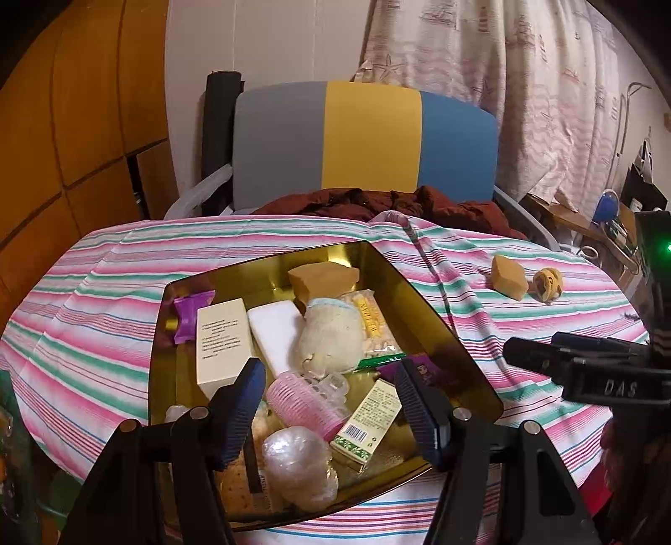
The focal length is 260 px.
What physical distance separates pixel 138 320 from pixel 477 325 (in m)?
0.469

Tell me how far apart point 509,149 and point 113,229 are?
1523mm

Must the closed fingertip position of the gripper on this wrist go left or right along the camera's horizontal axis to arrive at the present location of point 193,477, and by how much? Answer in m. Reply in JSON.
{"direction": "left", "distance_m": 0.034}

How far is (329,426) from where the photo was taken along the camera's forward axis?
0.173m

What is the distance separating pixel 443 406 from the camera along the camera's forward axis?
0.257ft

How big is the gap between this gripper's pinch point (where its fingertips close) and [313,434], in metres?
0.071

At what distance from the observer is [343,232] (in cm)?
46.9

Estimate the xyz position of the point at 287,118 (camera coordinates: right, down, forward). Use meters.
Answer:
(-0.161, -0.679, 0.827)

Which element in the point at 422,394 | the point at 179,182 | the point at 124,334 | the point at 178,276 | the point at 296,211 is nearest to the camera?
the point at 422,394

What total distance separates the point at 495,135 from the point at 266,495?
131.1 centimetres

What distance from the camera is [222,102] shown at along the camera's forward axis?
83.7cm

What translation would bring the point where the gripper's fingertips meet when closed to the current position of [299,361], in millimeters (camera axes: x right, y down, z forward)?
(-25, 23, 80)

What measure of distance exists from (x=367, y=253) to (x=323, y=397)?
0.684 ft

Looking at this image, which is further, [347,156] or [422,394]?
[347,156]

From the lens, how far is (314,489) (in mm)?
135

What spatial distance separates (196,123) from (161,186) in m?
0.386

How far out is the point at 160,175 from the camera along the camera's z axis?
3.429ft

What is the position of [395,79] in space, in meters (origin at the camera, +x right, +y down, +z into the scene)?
(0.297, -0.962, 0.841)

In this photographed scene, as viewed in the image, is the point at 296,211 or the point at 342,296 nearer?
the point at 342,296

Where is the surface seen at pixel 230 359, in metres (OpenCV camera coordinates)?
(-0.082, 0.055, 0.198)

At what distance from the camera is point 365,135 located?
2.762 ft

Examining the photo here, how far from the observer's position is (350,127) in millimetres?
832

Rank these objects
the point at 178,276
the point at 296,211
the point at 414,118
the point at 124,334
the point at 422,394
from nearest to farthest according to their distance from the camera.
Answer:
1. the point at 422,394
2. the point at 124,334
3. the point at 178,276
4. the point at 296,211
5. the point at 414,118

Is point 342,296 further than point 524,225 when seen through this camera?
No

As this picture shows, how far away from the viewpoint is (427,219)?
0.755 m

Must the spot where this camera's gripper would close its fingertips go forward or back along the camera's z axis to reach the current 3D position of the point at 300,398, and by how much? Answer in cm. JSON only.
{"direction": "forward", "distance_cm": 6.1}

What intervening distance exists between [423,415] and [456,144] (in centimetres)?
109.9
